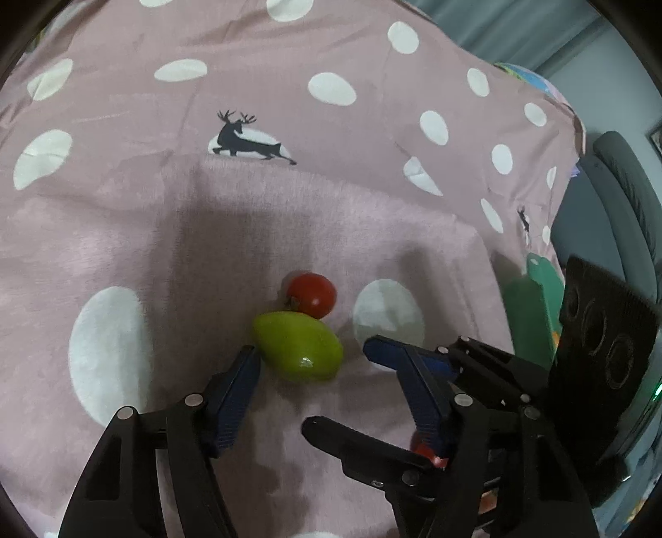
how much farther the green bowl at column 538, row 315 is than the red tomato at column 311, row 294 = 4 cm
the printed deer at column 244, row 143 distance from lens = 18 cm
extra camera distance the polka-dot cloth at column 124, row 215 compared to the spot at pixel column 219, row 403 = 4 cm
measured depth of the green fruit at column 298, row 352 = 11 cm
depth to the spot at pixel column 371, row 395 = 16 cm
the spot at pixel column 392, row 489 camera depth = 7 cm
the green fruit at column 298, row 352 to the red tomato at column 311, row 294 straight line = 4 cm
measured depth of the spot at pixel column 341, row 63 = 27 cm
